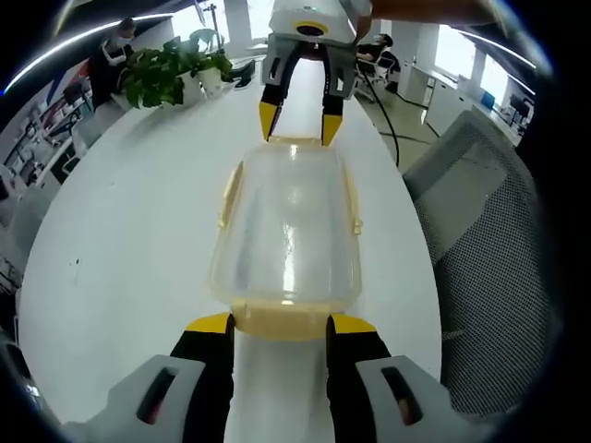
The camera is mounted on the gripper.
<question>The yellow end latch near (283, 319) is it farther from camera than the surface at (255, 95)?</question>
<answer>no</answer>
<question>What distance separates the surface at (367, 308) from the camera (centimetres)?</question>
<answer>17.7 centimetres</answer>
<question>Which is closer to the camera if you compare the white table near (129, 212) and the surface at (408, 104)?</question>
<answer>the white table near (129, 212)</answer>
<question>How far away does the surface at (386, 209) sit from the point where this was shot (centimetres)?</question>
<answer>24.7 centimetres</answer>
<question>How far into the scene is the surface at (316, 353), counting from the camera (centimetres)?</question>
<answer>15.5 centimetres</answer>
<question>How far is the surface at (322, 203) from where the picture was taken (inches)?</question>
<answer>9.3 inches</answer>
